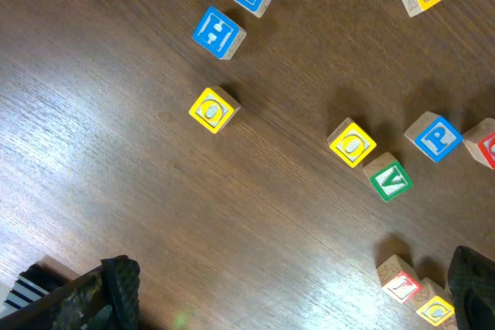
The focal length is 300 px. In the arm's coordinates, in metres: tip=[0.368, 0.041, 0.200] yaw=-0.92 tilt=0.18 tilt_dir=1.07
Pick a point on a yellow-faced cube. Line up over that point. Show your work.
Yellow-faced cube: pixel (432, 301)
Going straight down, the gripper lands at: (299, 139)
Error right in the image ≈ 0.142 m
Error up in the image ≈ -0.160 m
Image right, in the arm's axes = (cos(yaw), sin(yaw)) = (cos(-0.92), sin(-0.92)) = (0.606, -0.796)
Image up, in the arm's axes = (-sin(yaw), cos(yaw)) = (0.796, 0.606)
Move = error right × image right + error up × image up = 0.142 × (0.606, -0.796) + (-0.160) × (0.796, 0.606) = (-0.041, -0.210) m
Goal = tip + move = (0.368, 0.041) + (-0.041, -0.210) = (0.327, -0.169) m
Distance to move = √((-0.041)² + (-0.210)²) = 0.214 m
Lined up to begin with (within 0.02 m)? 0.214 ≥ 0.02, so no
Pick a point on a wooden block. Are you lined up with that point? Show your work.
Wooden block: pixel (385, 172)
Going straight down, the gripper lands at: (299, 139)
Error right in the image ≈ 0.078 m
Error up in the image ≈ -0.022 m
Image right, in the arm's axes = (cos(yaw), sin(yaw)) = (cos(-0.92), sin(-0.92)) = (0.606, -0.796)
Image up, in the arm's axes = (-sin(yaw), cos(yaw)) = (0.796, 0.606)
Move = error right × image right + error up × image up = 0.078 × (0.606, -0.796) + (-0.022) × (0.796, 0.606) = (0.030, -0.075) m
Goal = tip + move = (0.368, 0.041) + (0.030, -0.075) = (0.398, -0.034) m
Distance to move = √(0.030² + (-0.075)²) = 0.081 m
Lined up (within 0.02 m)? 0.081 ≥ 0.02, so no
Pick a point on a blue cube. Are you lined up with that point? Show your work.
Blue cube: pixel (220, 35)
Going straight down, the gripper lands at: (299, 139)
Error right in the image ≈ -0.066 m
Error up in the image ≈ 0.092 m
Image right, in the arm's axes = (cos(yaw), sin(yaw)) = (cos(-0.92), sin(-0.92)) = (0.606, -0.796)
Image up, in the arm's axes = (-sin(yaw), cos(yaw)) = (0.796, 0.606)
Move = error right × image right + error up × image up = -0.066 × (0.606, -0.796) + 0.092 × (0.796, 0.606) = (0.033, 0.108) m
Goal = tip + move = (0.368, 0.041) + (0.033, 0.108) = (0.401, 0.149) m
Distance to move = √(0.033² + 0.108²) = 0.113 m
Lined up (within 0.02 m)? 0.113 ≥ 0.02, so no
